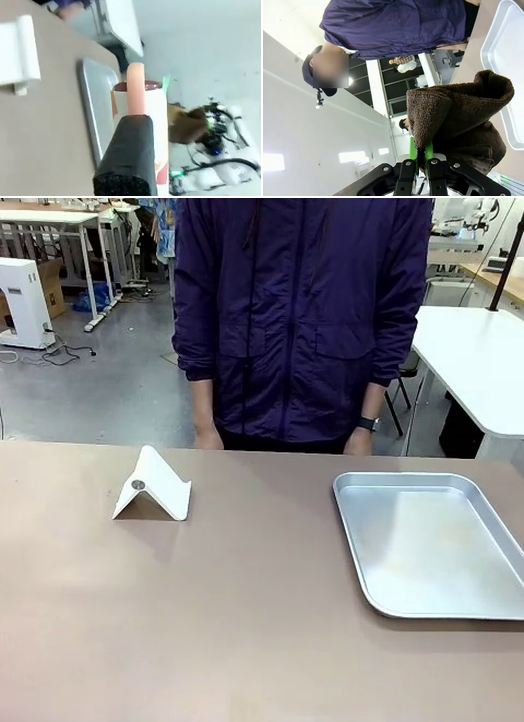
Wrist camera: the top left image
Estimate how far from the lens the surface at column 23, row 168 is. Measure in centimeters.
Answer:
Its depth is about 52.6 centimeters.
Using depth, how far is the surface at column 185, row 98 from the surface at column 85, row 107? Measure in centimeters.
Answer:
~355.5 centimeters
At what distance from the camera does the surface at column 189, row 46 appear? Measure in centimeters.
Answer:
Close to 434.8 centimeters.
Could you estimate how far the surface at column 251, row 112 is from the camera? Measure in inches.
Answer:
The depth is 154.2 inches.
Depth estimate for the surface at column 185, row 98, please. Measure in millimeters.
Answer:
The depth is 4300 millimeters.
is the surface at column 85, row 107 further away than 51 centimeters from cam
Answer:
Yep.
